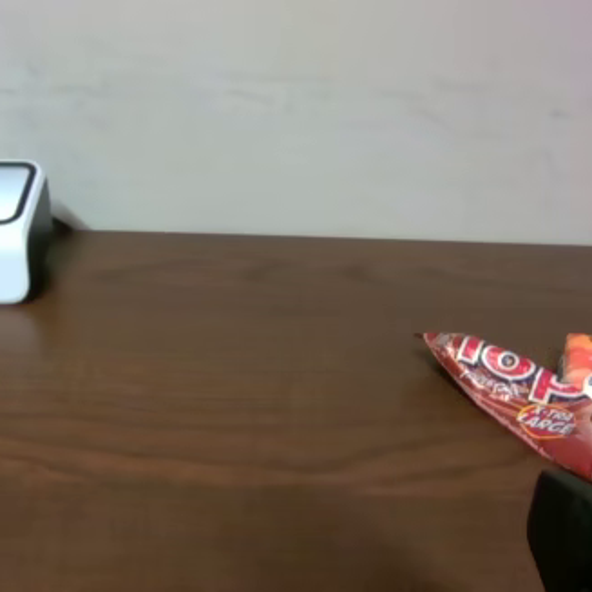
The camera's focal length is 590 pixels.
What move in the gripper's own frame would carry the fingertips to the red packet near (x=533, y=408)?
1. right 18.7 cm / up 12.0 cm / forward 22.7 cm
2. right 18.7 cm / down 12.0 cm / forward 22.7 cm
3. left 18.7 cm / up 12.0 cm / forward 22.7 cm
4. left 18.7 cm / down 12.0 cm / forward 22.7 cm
2
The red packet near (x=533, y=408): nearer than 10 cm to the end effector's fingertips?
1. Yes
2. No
2
